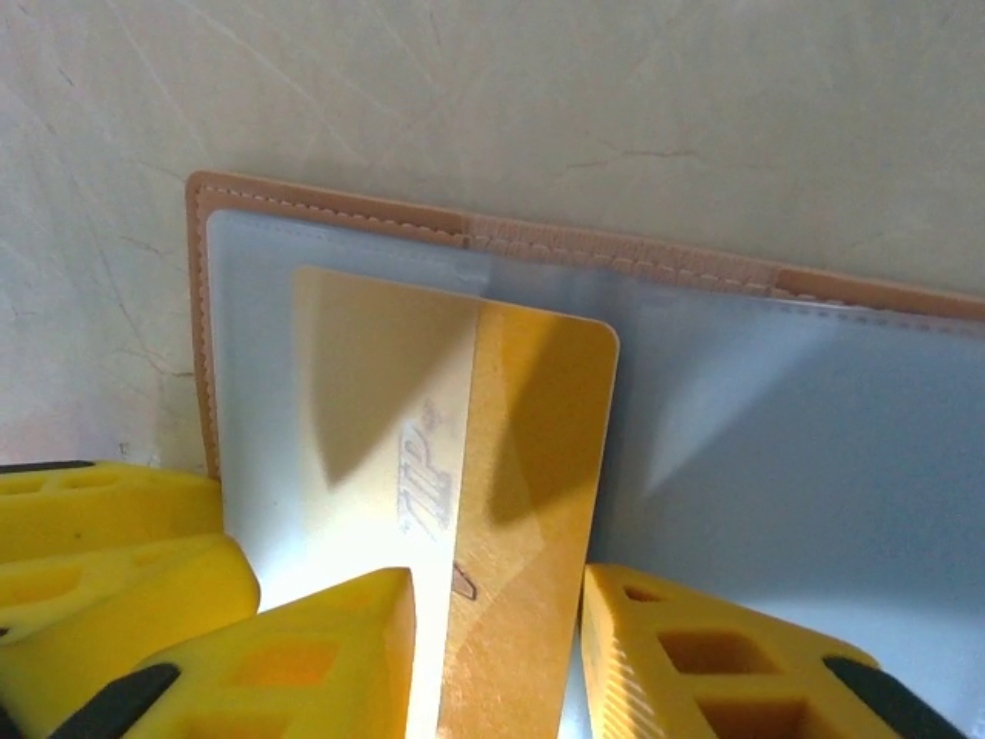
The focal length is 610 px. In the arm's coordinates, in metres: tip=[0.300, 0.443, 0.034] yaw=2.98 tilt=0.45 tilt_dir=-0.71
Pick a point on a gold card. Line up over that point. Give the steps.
Gold card: pixel (462, 401)
Where the gripper would land: (503, 587)
Gap right in the image ≈ -0.005 m
Gap up in the image ≈ 0.032 m
Image right, in the arm's axes = (cos(yaw), sin(yaw)) = (cos(2.98), sin(2.98)) = (-0.987, 0.161)
Image up, in the arm's axes = (-sin(yaw), cos(yaw)) = (-0.161, -0.987)
Move = gap right * image right + gap up * image up = -0.005 * (-0.987, 0.161) + 0.032 * (-0.161, -0.987) = (0.000, -0.032) m
New position = tip + move = (0.300, 0.443) + (0.000, -0.032) = (0.300, 0.411) m
Length of the move = sqrt(0.000^2 + (-0.032)^2) = 0.032 m
Lined up before moving (within 0.02 m)? 0.032 >= 0.02, so no
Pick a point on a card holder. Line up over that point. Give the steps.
Card holder: pixel (339, 208)
Where the gripper would land: (503, 587)
Gap right in the image ≈ -0.033 m
Gap up in the image ≈ 0.059 m
Image right, in the arm's axes = (cos(yaw), sin(yaw)) = (cos(2.98), sin(2.98)) = (-0.987, 0.161)
Image up, in the arm's axes = (-sin(yaw), cos(yaw)) = (-0.161, -0.987)
Move = gap right * image right + gap up * image up = -0.033 * (-0.987, 0.161) + 0.059 * (-0.161, -0.987) = (0.023, -0.064) m
New position = tip + move = (0.300, 0.443) + (0.023, -0.064) = (0.323, 0.379) m
Length of the move = sqrt(0.023^2 + (-0.064)^2) = 0.068 m
Lined up before moving (within 0.02 m)? 0.068 >= 0.02, so no
